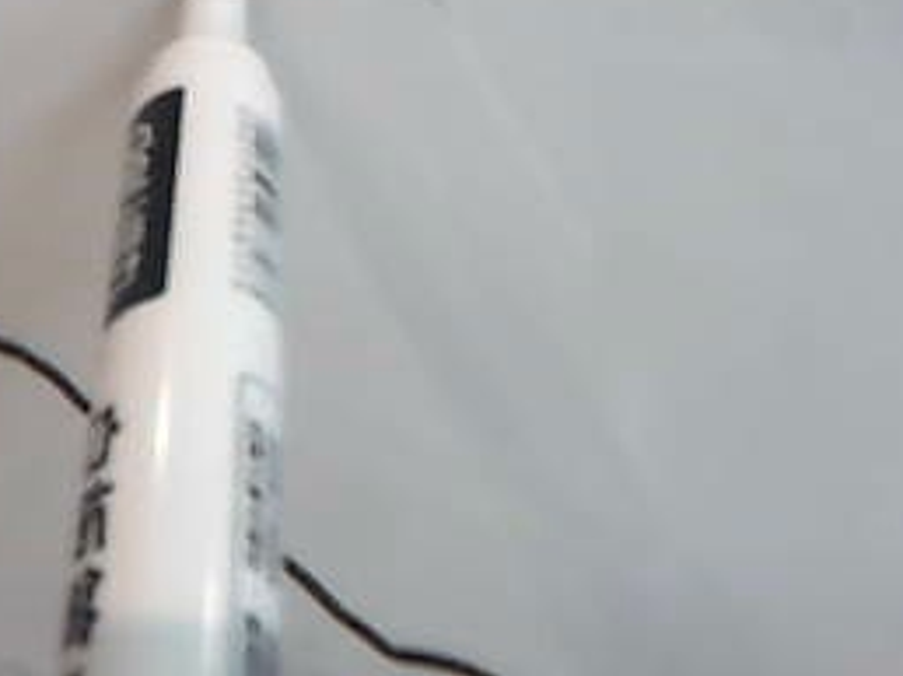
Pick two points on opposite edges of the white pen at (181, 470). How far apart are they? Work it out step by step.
Actual span ≈ 1.4 cm
Edge pixels: (85, 462), (273, 478)
Span in pixels = √((273 − 85)² + (478 − 462)²) = 189 px
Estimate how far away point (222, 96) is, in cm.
15.2
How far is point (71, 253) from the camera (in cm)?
20.4
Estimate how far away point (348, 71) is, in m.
0.17
